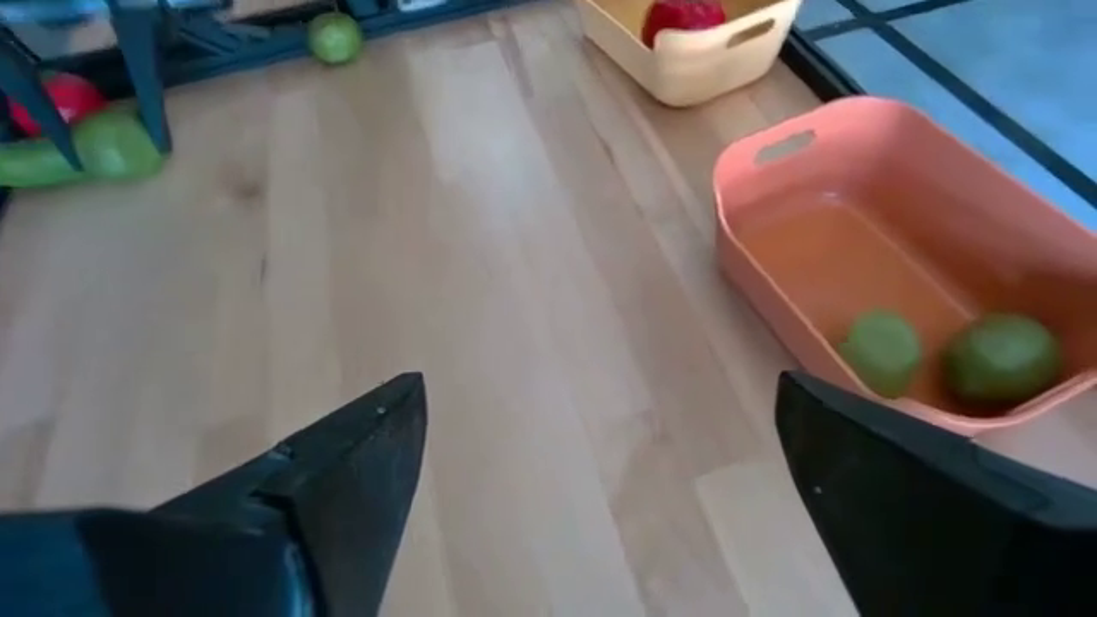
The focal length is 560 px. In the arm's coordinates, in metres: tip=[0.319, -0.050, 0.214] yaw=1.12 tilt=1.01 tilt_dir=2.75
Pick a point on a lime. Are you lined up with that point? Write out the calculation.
Lime: at (1003, 357)
Where the gripper would land if it went straight down: (609, 599)
Error right in the picture ≈ 0.207 m
Error up in the picture ≈ 0.099 m
Picture right, in the arm's axes = (cos(yaw), sin(yaw)) = (cos(1.12), sin(1.12)) = (0.436, 0.900)
Picture up, in the arm's axes = (-sin(yaw), cos(yaw)) = (-0.900, 0.436)
Move = error right × picture right + error up × picture up = 0.207 × (0.436, 0.900) + 0.099 × (-0.900, 0.436) = (0.001, 0.229) m
Target = tip + move = (0.319, -0.050) + (0.001, 0.229) = (0.320, 0.179) m
Length of the move = √(0.001² + 0.229²) = 0.229 m
Lined up (within 0.02 m)? 0.229 ≥ 0.02, so no
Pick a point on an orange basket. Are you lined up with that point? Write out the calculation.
Orange basket: at (875, 216)
Where the gripper would land if it went straight down: (609, 599)
Error right in the picture ≈ 0.200 m
Error up in the picture ≈ 0.234 m
Picture right, in the arm's axes = (cos(yaw), sin(yaw)) = (cos(1.12), sin(1.12)) = (0.436, 0.900)
Picture up, in the arm's axes = (-sin(yaw), cos(yaw)) = (-0.900, 0.436)
Move = error right × picture right + error up × picture up = 0.200 × (0.436, 0.900) + 0.234 × (-0.900, 0.436) = (-0.123, 0.282) m
Target = tip + move = (0.319, -0.050) + (-0.123, 0.282) = (0.196, 0.232) m
Length of the move = √((-0.123)² + 0.282²) = 0.308 m
Lined up (within 0.02 m)? 0.308 ≥ 0.02, so no
